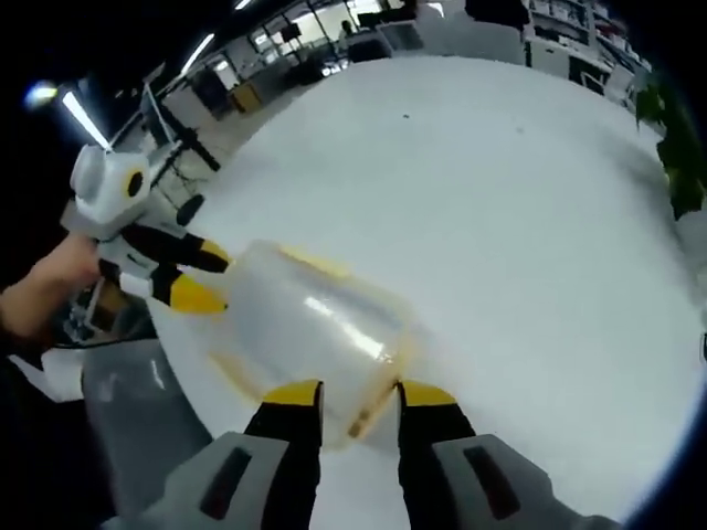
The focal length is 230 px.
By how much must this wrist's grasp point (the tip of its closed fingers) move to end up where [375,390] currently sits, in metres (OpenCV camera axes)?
(0.004, 0.048, 0.058)

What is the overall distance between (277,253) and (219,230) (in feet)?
0.608

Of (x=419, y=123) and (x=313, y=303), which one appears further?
(x=419, y=123)

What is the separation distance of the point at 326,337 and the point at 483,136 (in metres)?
0.361

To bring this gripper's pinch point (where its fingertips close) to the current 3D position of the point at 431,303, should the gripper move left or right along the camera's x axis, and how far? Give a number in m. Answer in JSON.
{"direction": "right", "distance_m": 0.056}

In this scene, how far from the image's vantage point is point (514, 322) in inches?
6.72

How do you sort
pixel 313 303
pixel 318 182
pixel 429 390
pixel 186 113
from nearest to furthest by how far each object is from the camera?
pixel 429 390
pixel 313 303
pixel 318 182
pixel 186 113

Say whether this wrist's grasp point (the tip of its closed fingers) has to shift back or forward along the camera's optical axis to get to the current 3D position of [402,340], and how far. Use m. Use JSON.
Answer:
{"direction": "forward", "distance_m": 0.071}

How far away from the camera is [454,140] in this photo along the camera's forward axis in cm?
29.3

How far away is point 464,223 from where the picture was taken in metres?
0.228

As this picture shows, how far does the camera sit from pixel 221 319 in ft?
0.915

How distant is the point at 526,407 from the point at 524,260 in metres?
0.140

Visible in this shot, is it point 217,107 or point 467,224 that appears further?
point 217,107

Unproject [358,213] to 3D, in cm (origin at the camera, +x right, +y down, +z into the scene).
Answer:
(0.1, -7.2, 28.1)

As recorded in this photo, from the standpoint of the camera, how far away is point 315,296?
24.7 centimetres

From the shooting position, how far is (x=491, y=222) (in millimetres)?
219

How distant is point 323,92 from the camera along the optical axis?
60.1 centimetres

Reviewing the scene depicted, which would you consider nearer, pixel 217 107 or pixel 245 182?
pixel 245 182

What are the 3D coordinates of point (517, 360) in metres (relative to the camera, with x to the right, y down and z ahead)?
(0.137, 0.075, 0.156)

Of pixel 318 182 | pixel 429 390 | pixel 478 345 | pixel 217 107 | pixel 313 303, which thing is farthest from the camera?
pixel 217 107

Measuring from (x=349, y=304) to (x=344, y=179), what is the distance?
0.189m

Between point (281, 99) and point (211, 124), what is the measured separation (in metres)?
1.796

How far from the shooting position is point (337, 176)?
33.0cm

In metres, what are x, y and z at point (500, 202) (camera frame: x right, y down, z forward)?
(0.165, -0.080, 0.224)

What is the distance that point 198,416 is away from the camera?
0.222m

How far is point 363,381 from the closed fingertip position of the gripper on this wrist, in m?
0.078

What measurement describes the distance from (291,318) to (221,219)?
292 millimetres
